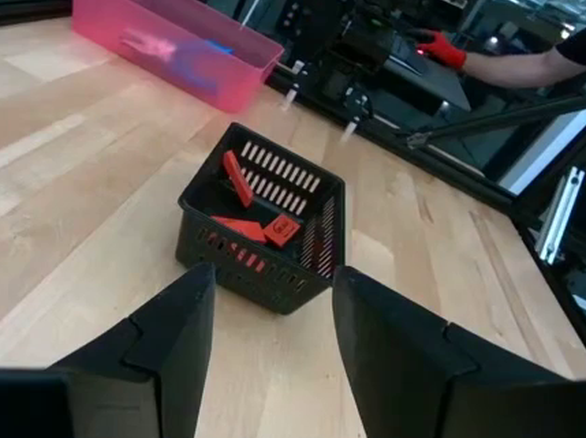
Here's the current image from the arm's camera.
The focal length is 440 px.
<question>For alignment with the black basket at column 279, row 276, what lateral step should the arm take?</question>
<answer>It comes to 2.0cm right.</answer>
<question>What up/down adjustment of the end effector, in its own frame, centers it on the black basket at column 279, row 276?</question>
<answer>You'd move 8.0cm down.</answer>
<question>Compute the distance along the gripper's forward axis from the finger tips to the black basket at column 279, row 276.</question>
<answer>14.9cm more.</answer>
